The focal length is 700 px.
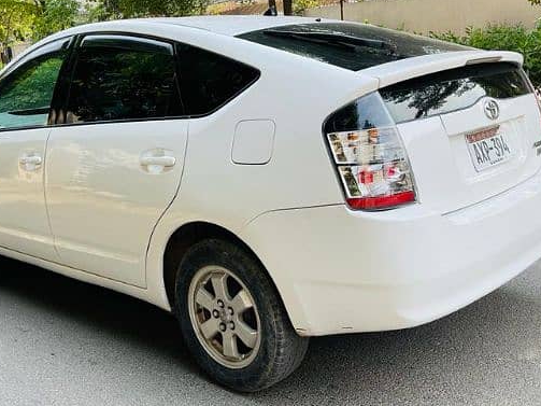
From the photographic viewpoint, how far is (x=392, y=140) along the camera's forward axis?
266 cm

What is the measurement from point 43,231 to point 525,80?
2726 millimetres

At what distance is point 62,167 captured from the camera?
12.2ft

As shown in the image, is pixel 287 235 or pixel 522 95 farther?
pixel 522 95

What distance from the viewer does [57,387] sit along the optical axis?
11.0 feet

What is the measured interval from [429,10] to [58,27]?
11.2 m

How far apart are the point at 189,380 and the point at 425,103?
1677 mm

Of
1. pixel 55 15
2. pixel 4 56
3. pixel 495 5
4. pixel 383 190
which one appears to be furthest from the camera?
pixel 4 56

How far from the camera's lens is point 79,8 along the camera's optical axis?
16975 millimetres

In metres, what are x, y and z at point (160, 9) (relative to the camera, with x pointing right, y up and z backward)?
(-2.68, 4.73, -16.99)

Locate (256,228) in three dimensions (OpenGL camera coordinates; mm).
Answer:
(-57, -104, -2835)

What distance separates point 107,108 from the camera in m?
3.60

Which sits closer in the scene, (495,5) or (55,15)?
(55,15)

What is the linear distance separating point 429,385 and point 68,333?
2.03 metres

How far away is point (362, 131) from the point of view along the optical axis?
105 inches

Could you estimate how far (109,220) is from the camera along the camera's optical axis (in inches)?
137

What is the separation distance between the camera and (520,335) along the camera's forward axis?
11.7ft

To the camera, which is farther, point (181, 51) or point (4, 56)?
point (4, 56)

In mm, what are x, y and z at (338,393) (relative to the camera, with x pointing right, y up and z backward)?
(300, -843, -3153)

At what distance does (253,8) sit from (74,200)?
24.5m

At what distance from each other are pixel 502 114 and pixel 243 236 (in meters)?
1.32

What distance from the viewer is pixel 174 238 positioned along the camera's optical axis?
3231 mm

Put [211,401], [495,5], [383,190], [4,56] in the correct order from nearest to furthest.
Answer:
1. [383,190]
2. [211,401]
3. [495,5]
4. [4,56]
